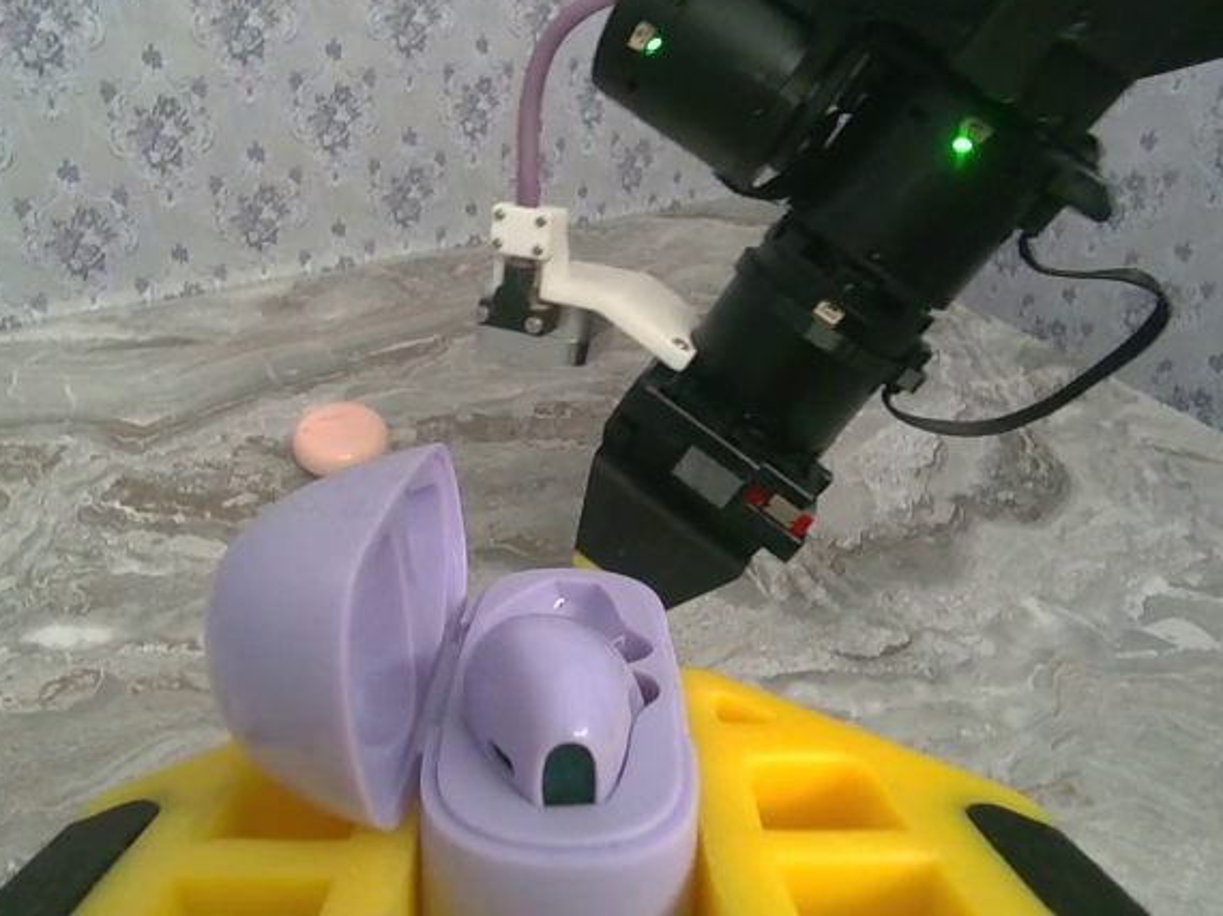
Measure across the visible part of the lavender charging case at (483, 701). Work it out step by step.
Real span ~ 2.7 cm
Endpoints: (374, 825), (597, 573)
Span in the image = sqrt((597 - 374)**2 + (825 - 573)**2) = 337 px
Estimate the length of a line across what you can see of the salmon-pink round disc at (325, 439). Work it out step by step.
Real span ~ 4.6 cm
Endpoints: (295, 452), (380, 418)
Span in the image = sqrt((380 - 295)**2 + (452 - 418)**2) = 92 px
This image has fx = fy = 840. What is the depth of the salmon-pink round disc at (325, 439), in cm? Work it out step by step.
Depth = focal length * real span / span in the image = 840 * 4.6 / 92 = 42.0 cm
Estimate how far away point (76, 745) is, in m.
0.299
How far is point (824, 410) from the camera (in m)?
0.247
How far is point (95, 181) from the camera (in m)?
0.516
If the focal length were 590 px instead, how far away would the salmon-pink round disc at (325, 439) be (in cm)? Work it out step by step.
Depth = focal length * real span / span in the image = 590 * 4.6 / 92 = 29.5 cm
